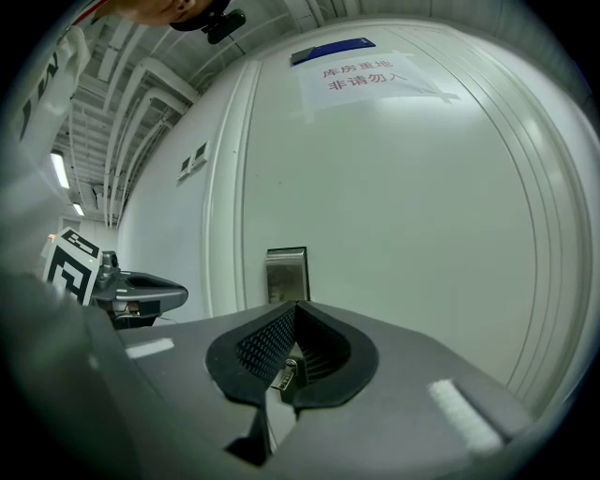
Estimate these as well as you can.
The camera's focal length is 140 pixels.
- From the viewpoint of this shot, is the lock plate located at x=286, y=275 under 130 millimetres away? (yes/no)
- No
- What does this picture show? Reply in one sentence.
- A wide-angle view past a dark gripper shows a pale door with a paper sign in red Chinese characters, in a room with pipes along the ceiling.
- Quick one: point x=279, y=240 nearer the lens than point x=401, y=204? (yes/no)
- No
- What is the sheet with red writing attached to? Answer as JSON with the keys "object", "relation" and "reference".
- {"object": "sheet with red writing", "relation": "on", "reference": "door"}
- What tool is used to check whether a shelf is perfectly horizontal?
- A spirit level.
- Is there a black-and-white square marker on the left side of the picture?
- Yes, there is.
